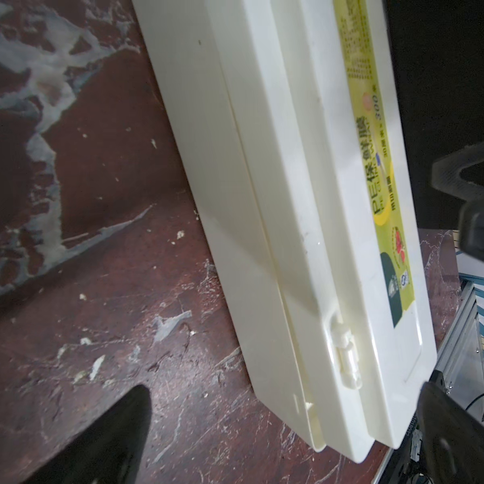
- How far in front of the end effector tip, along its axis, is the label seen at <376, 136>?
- 7.7cm
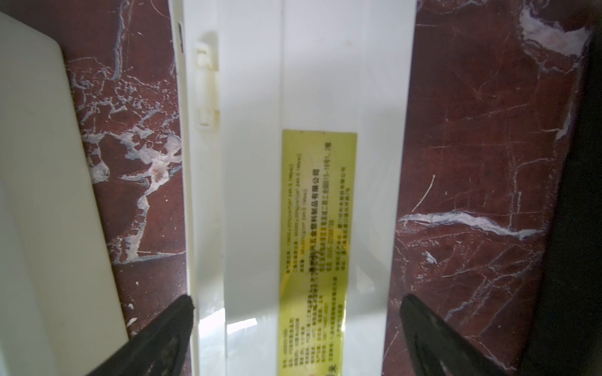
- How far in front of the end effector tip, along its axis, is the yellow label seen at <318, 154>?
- 1.4cm
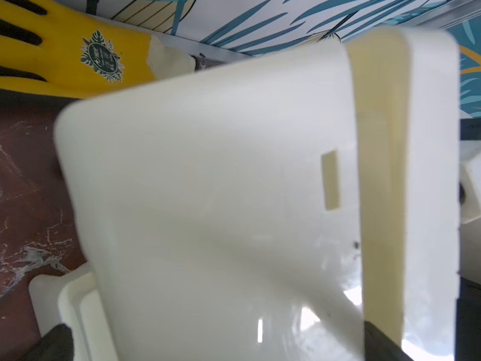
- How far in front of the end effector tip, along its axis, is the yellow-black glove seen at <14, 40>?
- 15.6cm
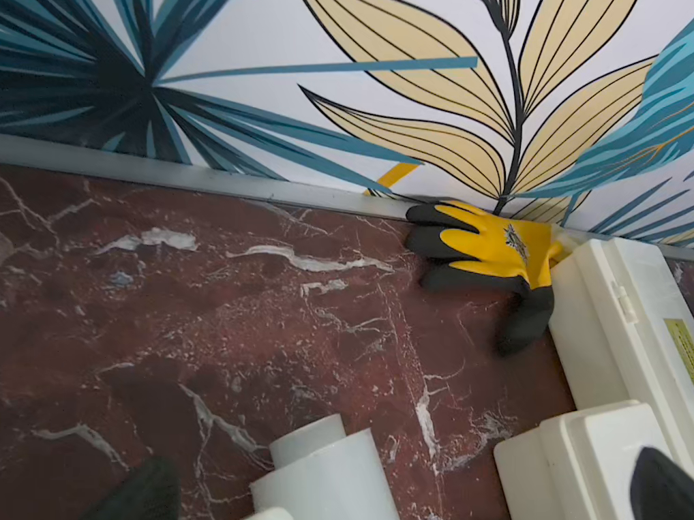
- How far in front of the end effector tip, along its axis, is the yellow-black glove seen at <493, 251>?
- 30.1cm
